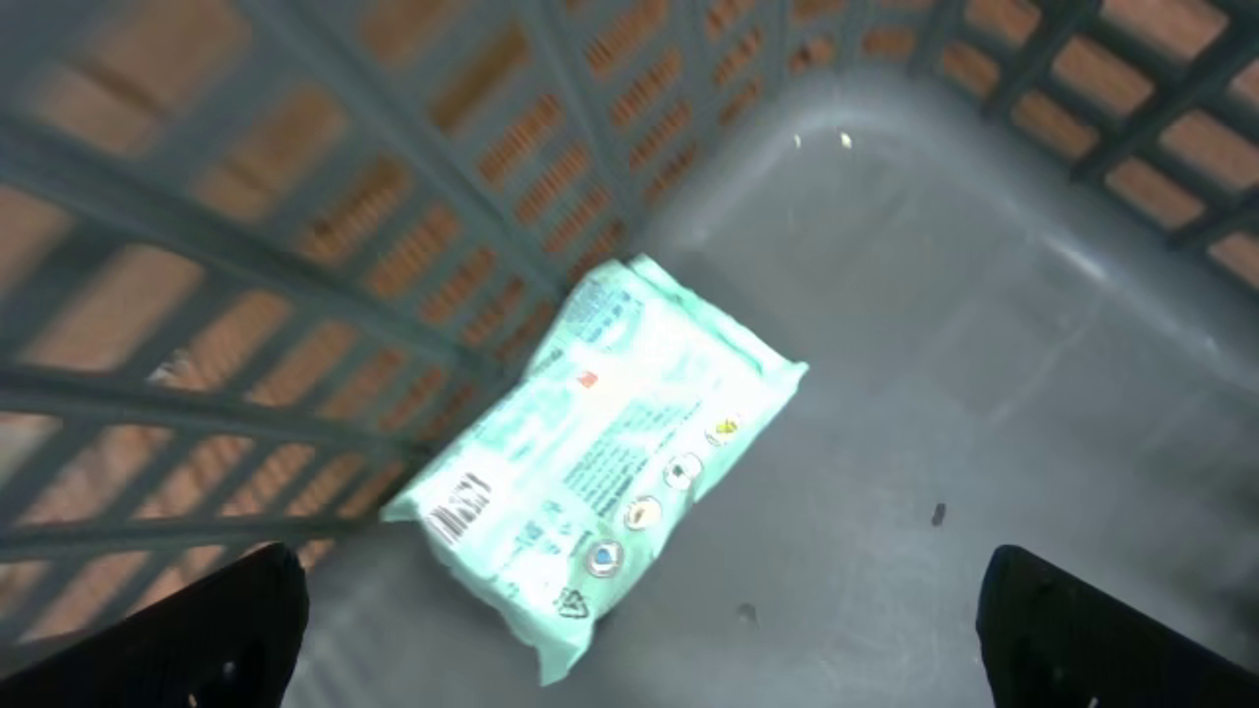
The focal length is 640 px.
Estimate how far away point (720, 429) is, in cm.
21.0
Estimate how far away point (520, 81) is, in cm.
14.3
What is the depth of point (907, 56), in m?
0.225
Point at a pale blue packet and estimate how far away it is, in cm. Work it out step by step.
Pixel: (557, 492)
Opposite edges: (474, 592), (711, 308)
Apparent size = √((711 - 474)² + (592 - 308)²) = 370 px
Actual size ≈ 12.5 cm
Depth = focal length × actual size / apparent size = 640 × 12.5 / 370 = 21.6 cm
